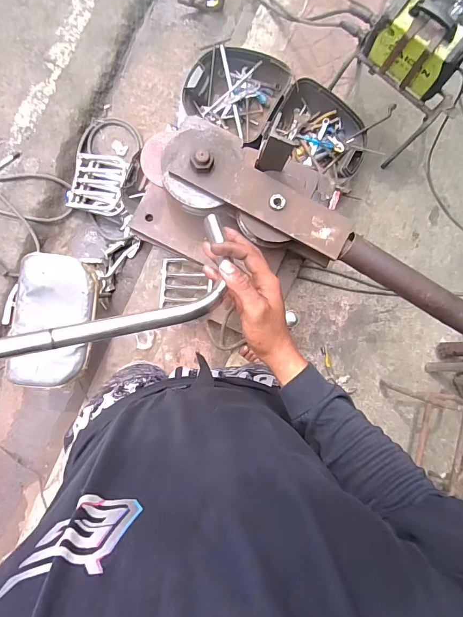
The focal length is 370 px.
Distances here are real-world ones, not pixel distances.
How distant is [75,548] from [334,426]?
0.954 feet

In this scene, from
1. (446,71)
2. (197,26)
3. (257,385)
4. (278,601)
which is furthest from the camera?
(197,26)

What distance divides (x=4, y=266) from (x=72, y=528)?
161.9cm

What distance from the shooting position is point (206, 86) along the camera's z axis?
1.507 meters

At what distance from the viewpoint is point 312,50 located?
62.84 inches

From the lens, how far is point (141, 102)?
1.699 meters

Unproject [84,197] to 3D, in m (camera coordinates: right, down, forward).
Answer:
(-0.640, -0.482, 1.610)

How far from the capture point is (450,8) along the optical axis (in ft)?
5.218

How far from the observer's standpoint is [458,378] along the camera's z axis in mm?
1543

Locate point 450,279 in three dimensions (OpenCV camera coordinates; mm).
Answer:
(945, -126, 1591)

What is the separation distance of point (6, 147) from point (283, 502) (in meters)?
1.851

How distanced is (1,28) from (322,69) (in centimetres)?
138.6

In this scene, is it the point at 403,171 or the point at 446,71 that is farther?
the point at 403,171

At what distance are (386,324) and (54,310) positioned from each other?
130.7cm

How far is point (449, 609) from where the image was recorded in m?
0.183

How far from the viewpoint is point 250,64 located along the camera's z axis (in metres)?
1.454

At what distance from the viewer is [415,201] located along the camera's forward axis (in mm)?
1594

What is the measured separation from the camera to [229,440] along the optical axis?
0.986 feet

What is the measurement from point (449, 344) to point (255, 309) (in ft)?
4.767

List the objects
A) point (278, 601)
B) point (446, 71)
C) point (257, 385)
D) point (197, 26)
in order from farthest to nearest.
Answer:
point (197, 26)
point (446, 71)
point (257, 385)
point (278, 601)

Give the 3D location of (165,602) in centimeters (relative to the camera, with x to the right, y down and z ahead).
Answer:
(-3.1, 13.8, 17.2)

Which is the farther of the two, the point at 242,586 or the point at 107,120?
the point at 107,120

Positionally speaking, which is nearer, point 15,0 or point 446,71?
point 446,71
